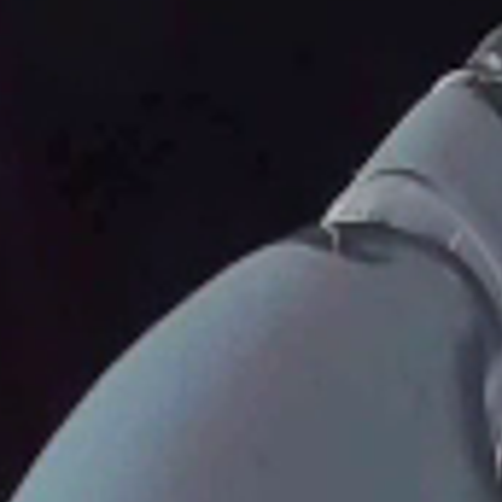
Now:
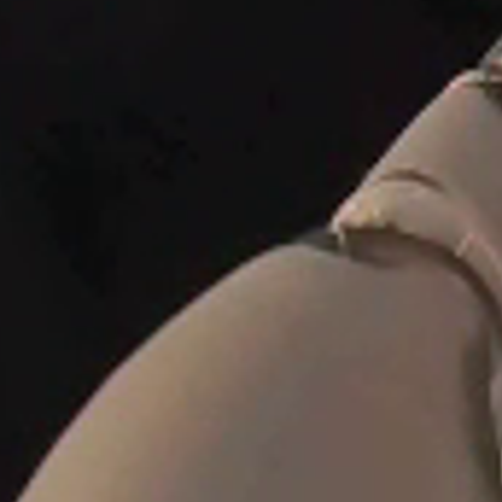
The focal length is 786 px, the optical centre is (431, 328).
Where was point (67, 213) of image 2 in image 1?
[86, 169]
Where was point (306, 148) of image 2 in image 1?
[323, 105]
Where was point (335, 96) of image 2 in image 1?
[351, 53]
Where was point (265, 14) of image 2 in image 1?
out of view
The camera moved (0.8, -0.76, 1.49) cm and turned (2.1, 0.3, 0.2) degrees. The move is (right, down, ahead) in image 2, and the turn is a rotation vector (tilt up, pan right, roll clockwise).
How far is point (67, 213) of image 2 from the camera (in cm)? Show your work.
In image 1: (86, 169)
Lens distortion: too large to triangulate
Depth by eye ~ 63.6 cm
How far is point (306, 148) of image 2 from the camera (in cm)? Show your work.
In image 1: (323, 105)
Lens distortion: too large to triangulate
Depth by eye ~ 60.0 cm
